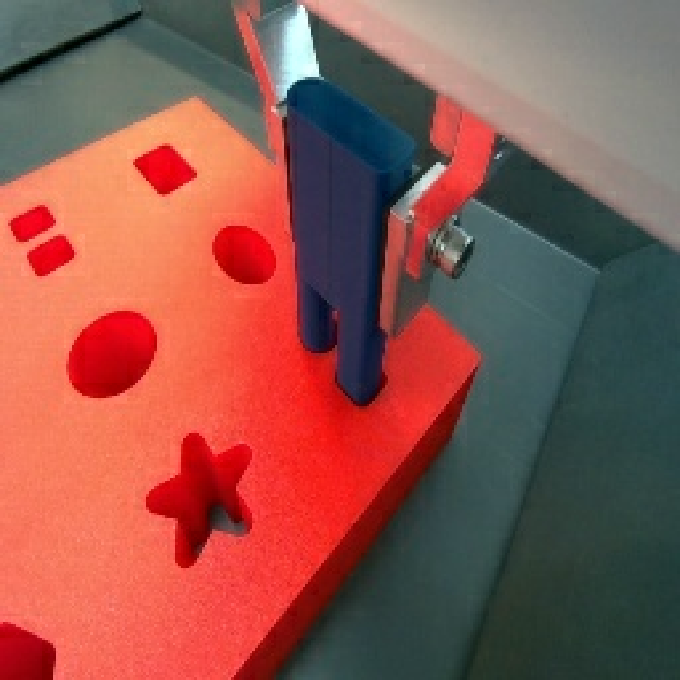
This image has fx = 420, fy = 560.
Which has the larger depth value, the point at (104, 638) or the point at (54, 418)? The point at (54, 418)
Which of the point at (402, 588) and the point at (567, 606) is the camera farther from? The point at (402, 588)
Can you measure the point at (662, 572) to the point at (54, 418) (centimeters)? 22.3cm
Distance, the point at (17, 537) to the point at (402, 588) (centimeters)? 14.6cm
